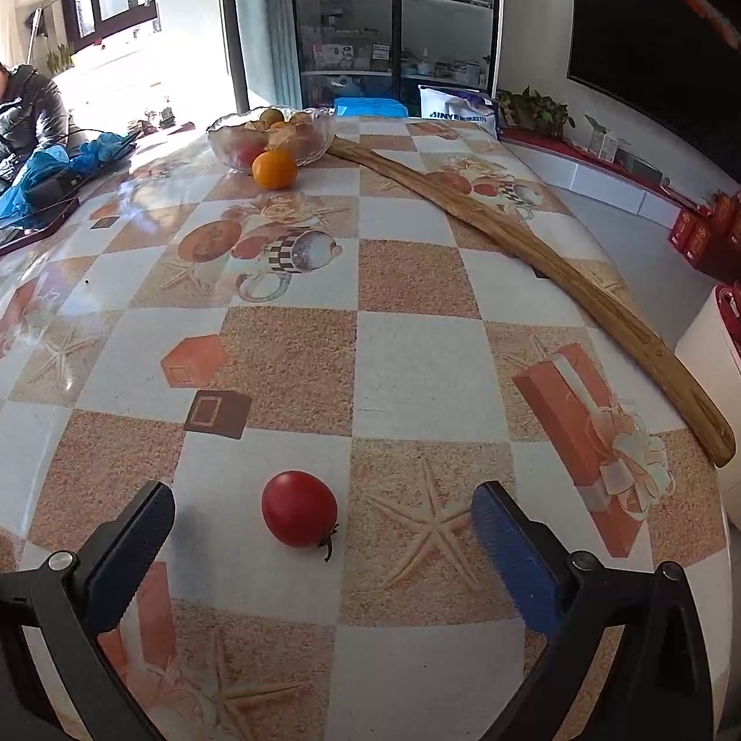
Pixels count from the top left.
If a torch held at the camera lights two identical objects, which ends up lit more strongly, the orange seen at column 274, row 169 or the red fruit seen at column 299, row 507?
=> The red fruit.
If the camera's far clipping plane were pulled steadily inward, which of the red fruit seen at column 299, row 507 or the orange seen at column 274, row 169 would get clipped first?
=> The orange.
